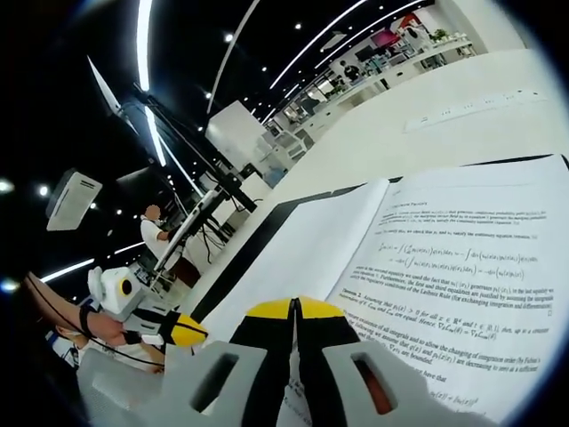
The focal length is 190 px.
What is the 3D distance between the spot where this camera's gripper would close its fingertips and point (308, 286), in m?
0.027

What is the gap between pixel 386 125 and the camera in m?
0.314

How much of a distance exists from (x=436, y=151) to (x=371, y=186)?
0.090 meters

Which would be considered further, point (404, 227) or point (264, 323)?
point (404, 227)

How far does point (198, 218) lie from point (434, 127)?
54.8 centimetres

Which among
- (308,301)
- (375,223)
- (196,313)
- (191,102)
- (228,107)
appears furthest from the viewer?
(228,107)

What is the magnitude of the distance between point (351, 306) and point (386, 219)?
7.4 cm

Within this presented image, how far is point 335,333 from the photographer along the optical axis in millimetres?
69

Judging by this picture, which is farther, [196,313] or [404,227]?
[196,313]

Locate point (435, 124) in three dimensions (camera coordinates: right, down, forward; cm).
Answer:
(20.6, -13.4, 18.6)

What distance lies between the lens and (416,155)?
0.177 metres

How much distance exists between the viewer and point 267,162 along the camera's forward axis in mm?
4204

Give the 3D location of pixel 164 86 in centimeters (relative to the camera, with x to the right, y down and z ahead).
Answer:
(-220.7, -225.7, 206.2)

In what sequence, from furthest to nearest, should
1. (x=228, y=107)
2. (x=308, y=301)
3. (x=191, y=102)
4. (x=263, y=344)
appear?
(x=228, y=107) → (x=191, y=102) → (x=308, y=301) → (x=263, y=344)

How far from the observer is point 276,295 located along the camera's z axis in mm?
174

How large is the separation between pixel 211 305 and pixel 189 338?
3.61 inches

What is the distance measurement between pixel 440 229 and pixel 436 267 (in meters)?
0.027

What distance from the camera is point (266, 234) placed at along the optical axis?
13.28 inches

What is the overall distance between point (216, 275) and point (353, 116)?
27.71 inches

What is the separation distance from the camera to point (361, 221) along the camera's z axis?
16.1cm

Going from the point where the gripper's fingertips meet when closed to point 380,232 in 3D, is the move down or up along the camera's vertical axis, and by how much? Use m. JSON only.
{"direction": "up", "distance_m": 0.050}

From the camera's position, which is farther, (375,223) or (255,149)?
(255,149)

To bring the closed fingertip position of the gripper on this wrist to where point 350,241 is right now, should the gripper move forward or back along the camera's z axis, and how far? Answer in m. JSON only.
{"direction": "forward", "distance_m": 0.028}

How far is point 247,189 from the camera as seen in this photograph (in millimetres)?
1939

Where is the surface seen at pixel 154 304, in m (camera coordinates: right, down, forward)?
(-0.219, 0.139, 0.215)

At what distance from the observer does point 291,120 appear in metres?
4.819

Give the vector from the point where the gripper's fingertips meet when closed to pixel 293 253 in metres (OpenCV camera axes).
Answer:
(-0.002, -0.020, 0.088)
